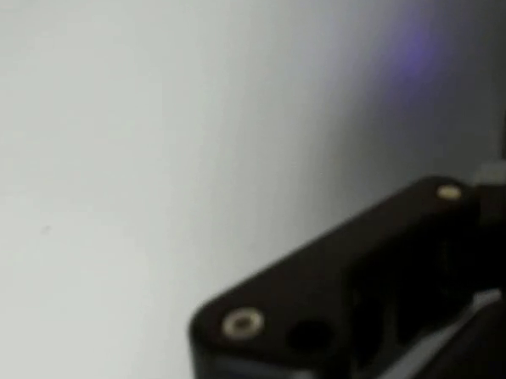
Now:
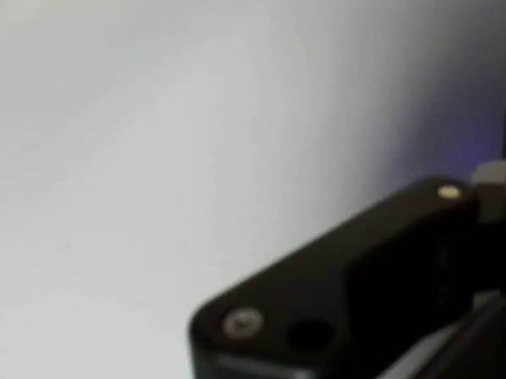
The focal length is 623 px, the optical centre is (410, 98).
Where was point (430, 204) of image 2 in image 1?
on the gripper
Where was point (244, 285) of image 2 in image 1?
on the gripper
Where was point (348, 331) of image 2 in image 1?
on the gripper
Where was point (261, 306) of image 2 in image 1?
on the gripper
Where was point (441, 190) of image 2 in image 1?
on the gripper
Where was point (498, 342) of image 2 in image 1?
on the gripper
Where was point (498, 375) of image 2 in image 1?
on the gripper
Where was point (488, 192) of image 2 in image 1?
on the gripper
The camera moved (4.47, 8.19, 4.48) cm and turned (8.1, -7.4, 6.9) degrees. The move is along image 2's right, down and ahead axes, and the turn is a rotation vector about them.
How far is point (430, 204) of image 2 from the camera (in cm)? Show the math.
Same point in image 1: it moves with the camera, so can't triangulate
Estimated depth ≈ 11.5 cm
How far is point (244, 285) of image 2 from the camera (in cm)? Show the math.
Same point in image 1: it moves with the camera, so can't triangulate
Estimated depth ≈ 9.5 cm
